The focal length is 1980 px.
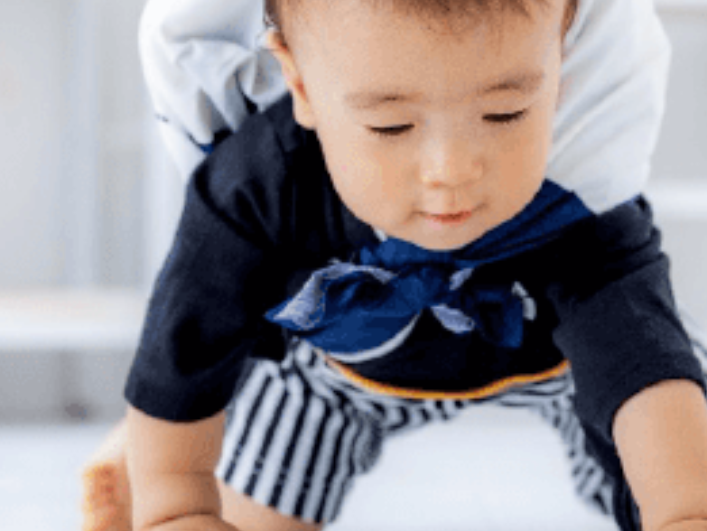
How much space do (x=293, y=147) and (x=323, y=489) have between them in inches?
10.0

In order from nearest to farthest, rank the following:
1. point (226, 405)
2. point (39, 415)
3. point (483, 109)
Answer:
point (483, 109) → point (226, 405) → point (39, 415)

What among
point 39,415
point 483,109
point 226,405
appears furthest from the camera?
point 39,415

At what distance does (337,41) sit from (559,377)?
0.32 m

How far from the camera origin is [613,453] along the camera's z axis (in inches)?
42.3

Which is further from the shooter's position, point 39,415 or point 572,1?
point 39,415

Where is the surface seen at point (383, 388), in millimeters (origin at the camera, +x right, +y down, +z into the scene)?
(17, 71, 1155)

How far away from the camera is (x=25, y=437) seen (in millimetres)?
2072

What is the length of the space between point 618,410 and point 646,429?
0.02 meters

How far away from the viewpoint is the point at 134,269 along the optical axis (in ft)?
8.13

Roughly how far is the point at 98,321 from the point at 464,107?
125cm

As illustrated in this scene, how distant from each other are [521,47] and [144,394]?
0.31 meters

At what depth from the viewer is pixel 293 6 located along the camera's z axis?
3.06 feet

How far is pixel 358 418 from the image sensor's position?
123 centimetres

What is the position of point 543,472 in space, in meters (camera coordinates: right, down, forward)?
(0.16, 0.18, 1.71)

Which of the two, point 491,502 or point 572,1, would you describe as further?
point 491,502

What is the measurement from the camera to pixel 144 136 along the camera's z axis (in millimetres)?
2327

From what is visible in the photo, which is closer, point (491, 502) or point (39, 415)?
point (491, 502)

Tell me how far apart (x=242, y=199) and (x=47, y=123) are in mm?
1456

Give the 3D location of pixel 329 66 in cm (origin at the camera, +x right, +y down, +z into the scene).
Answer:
(-1, -9, 91)

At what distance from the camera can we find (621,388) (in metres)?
1.00

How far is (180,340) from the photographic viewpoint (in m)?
1.06

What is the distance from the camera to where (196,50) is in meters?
1.08
